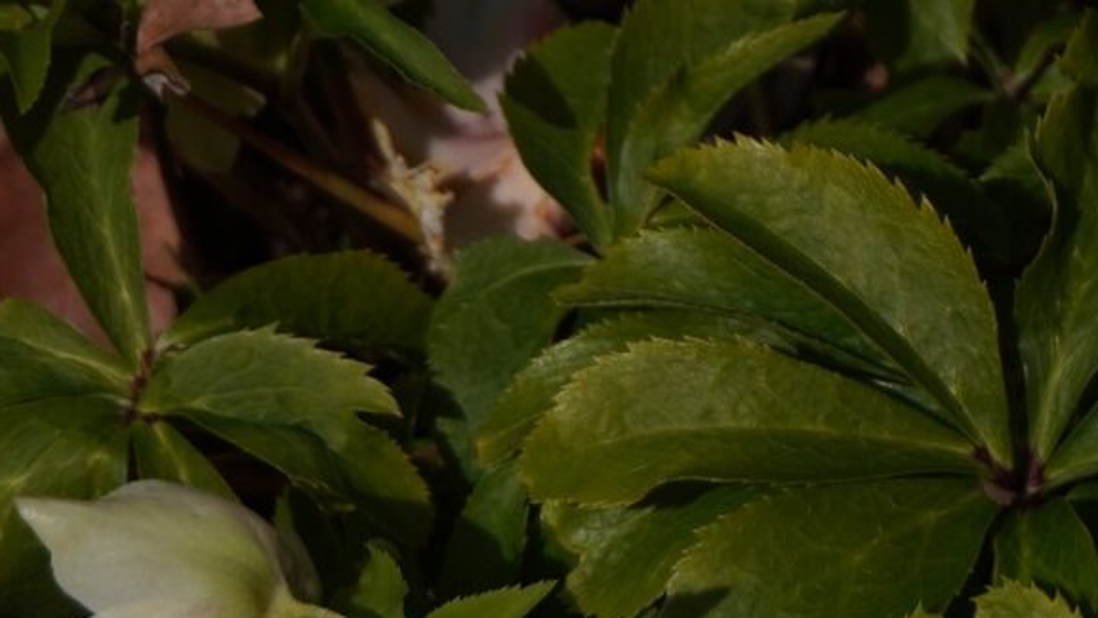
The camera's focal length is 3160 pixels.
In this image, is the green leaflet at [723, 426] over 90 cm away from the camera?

nope

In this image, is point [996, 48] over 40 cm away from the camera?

yep

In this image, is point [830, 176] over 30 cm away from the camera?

yep

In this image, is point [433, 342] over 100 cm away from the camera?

nope

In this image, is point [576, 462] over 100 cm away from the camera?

nope

